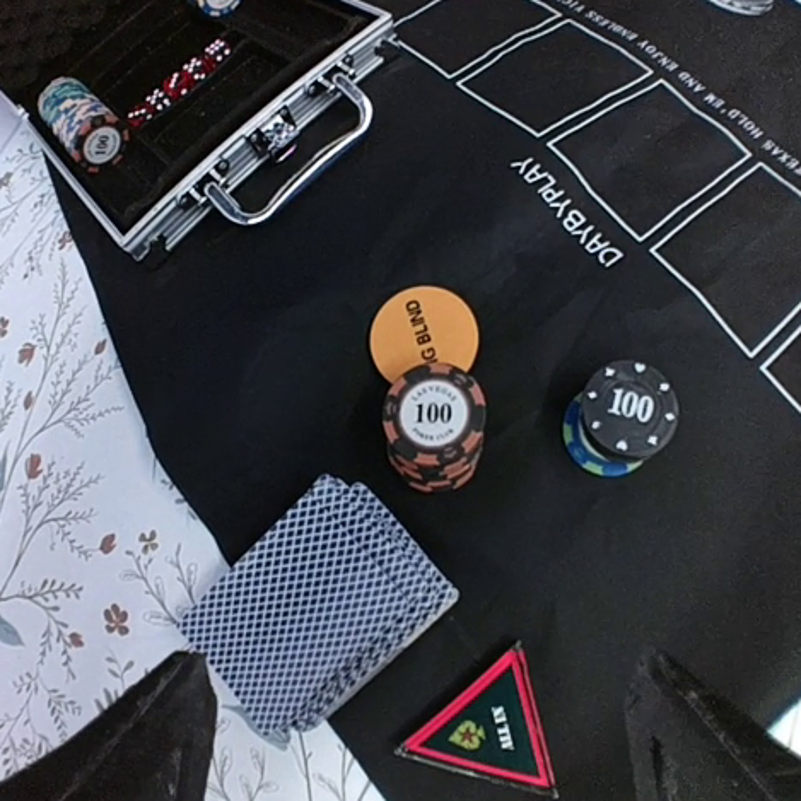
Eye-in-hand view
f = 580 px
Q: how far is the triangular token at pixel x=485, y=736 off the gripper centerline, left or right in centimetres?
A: Right 2.7 cm
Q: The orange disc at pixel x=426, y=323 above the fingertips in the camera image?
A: Yes
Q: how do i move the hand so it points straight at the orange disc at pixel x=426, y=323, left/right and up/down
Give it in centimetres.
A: Right 0.2 cm, then up 0.4 cm
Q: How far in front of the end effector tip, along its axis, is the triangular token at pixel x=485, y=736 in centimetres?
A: Approximately 6.4 cm
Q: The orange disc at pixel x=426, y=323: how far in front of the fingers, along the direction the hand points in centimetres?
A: Approximately 18.4 cm
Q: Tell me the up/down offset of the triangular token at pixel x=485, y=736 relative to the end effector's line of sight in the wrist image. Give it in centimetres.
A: Down 12.8 cm
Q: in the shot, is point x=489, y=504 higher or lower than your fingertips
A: Higher
